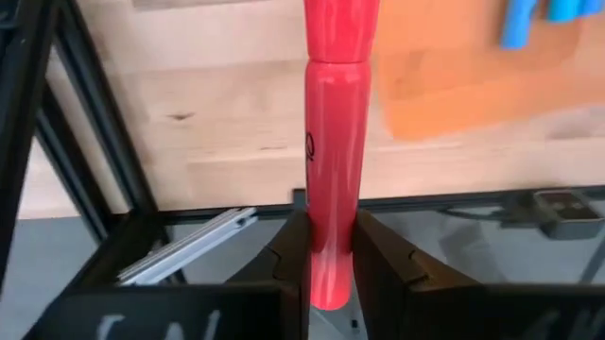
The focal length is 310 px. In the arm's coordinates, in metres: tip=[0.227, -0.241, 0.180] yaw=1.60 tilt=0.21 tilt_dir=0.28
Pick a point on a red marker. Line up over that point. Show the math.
Red marker: pixel (341, 19)
Where the gripper would land: (333, 226)
Offset right in the picture ≈ -0.002 m
Offset up in the picture ≈ 0.067 m
Picture right, in the arm's axes = (cos(yaw), sin(yaw)) = (cos(1.60), sin(1.60)) = (-0.029, 1.000)
Picture up, in the arm's axes = (-sin(yaw), cos(yaw)) = (-1.000, -0.029)
Move = offset right * picture right + offset up * picture up = -0.002 * (-0.029, 1.000) + 0.067 * (-1.000, -0.029) = (-0.067, -0.004) m
Goal = tip + move = (0.227, -0.241) + (-0.067, -0.004) = (0.160, -0.245) m
Distance to move = sqrt((-0.067)^2 + (-0.004)^2) = 0.067 m
Already lined up (within 0.02 m)? 0.067 >= 0.02, so no
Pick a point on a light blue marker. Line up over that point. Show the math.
Light blue marker: pixel (515, 14)
Where the gripper would land: (333, 226)
Offset right in the picture ≈ 0.160 m
Offset up in the picture ≈ 0.054 m
Picture right, in the arm's axes = (cos(yaw), sin(yaw)) = (cos(1.60), sin(1.60)) = (-0.029, 1.000)
Picture up, in the arm's axes = (-sin(yaw), cos(yaw)) = (-1.000, -0.029)
Move = offset right * picture right + offset up * picture up = 0.160 * (-0.029, 1.000) + 0.054 * (-1.000, -0.029) = (-0.059, 0.158) m
Goal = tip + move = (0.227, -0.241) + (-0.059, 0.158) = (0.168, -0.083) m
Distance to move = sqrt((-0.059)^2 + 0.158^2) = 0.169 m
Already lined up (within 0.02 m)? 0.169 >= 0.02, so no
